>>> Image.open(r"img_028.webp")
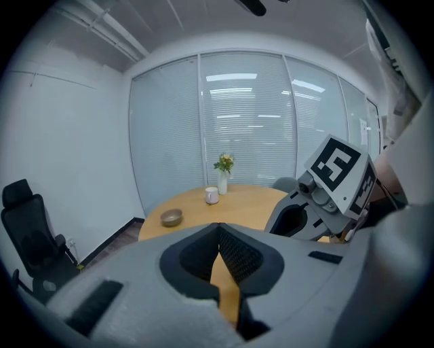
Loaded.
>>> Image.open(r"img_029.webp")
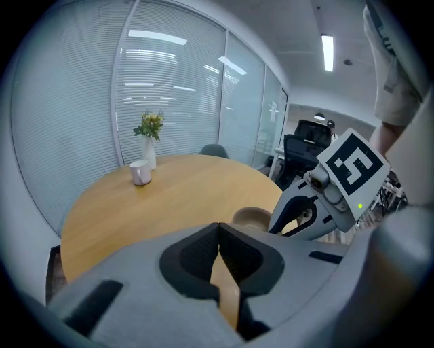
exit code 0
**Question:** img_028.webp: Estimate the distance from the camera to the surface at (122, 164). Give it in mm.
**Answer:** 1111 millimetres

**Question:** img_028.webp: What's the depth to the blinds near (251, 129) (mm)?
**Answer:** 998 millimetres

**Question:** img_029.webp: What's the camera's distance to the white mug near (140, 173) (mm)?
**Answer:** 373 millimetres

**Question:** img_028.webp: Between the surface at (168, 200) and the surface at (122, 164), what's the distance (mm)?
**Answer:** 1076 millimetres

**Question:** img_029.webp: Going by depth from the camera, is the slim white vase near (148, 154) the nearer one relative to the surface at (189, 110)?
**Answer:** yep

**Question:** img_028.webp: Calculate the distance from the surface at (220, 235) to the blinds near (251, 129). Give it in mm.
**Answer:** 1108 millimetres

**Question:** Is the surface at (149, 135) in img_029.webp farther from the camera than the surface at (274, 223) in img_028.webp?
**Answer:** yep

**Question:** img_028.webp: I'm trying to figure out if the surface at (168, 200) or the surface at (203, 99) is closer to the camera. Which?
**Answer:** the surface at (168, 200)

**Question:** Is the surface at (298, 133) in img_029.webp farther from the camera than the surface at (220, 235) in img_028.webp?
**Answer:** yep

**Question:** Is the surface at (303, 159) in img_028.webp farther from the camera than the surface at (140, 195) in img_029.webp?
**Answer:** yep

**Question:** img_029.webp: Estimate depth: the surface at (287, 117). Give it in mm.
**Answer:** 2899 millimetres

